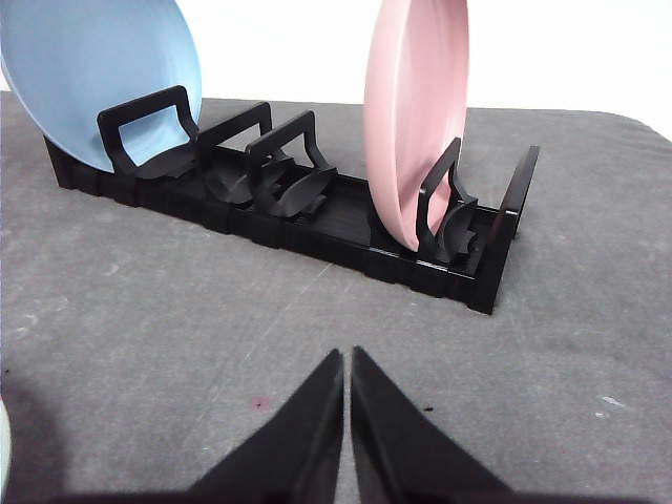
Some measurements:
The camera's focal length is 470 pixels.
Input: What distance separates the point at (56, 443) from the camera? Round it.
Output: The depth is 23 centimetres.
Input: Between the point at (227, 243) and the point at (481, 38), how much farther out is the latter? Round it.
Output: It's 27 centimetres deeper.
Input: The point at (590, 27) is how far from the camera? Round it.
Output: 64 centimetres from the camera.
